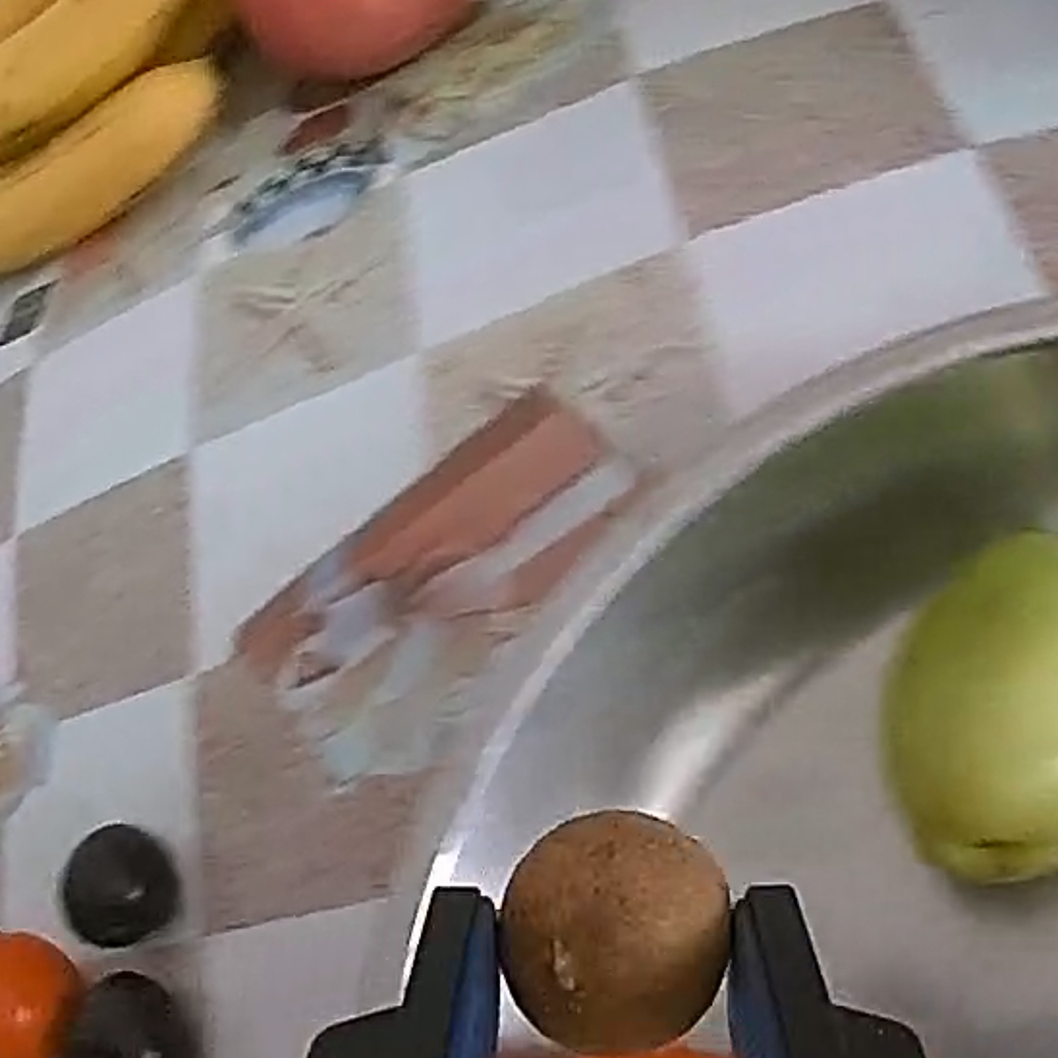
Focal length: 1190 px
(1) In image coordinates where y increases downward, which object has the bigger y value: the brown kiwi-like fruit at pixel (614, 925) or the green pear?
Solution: The brown kiwi-like fruit
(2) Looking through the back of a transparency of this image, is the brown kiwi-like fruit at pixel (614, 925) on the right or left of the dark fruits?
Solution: Left
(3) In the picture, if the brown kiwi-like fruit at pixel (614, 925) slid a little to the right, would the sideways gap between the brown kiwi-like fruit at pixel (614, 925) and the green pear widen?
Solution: No
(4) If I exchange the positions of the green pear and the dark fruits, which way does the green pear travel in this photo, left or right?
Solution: Left
